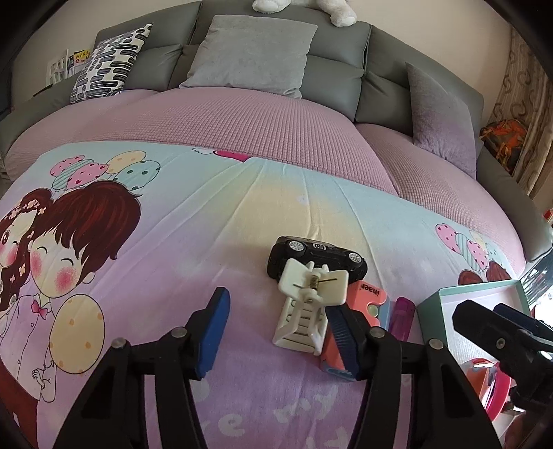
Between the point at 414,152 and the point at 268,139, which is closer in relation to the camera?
the point at 268,139

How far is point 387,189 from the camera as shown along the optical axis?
13.29 inches

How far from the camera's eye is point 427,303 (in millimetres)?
141

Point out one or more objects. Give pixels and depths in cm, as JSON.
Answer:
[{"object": "black toy car", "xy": [316, 257], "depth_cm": 13.9}, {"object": "purple bar", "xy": [401, 318], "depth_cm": 13.8}, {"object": "pink sofa seat", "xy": [259, 124], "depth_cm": 34.5}]

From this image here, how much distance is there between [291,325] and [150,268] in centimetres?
10.6

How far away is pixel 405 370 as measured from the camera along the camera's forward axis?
60 millimetres

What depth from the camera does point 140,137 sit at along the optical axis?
0.931 ft

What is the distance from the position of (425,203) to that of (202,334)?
0.44 metres

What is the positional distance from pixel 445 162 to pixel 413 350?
0.78m

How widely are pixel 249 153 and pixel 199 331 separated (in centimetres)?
27.9

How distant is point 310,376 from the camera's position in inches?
4.42

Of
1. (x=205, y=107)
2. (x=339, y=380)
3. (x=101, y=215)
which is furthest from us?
(x=205, y=107)

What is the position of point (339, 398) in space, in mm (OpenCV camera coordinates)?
(41, 104, 104)

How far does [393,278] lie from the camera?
0.17 meters

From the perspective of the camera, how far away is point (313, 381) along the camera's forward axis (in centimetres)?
11.1

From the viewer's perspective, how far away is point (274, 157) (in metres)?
0.30

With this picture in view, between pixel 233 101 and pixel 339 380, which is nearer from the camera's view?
pixel 339 380

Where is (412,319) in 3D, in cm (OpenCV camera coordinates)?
(11.2, 6.7, 13.8)
